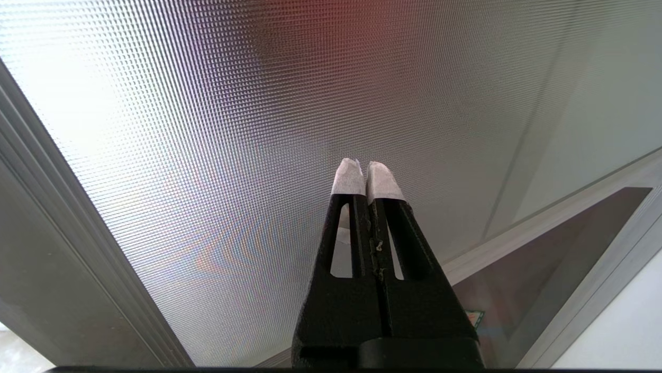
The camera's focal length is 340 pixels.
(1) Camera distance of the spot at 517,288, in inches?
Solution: 21.9 in.
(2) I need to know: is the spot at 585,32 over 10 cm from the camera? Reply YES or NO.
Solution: YES.
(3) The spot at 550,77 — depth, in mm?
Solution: 326 mm.
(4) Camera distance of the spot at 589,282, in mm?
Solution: 537 mm.
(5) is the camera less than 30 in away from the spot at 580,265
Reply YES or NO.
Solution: YES.
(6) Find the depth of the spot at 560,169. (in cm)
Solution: 40.1 cm.
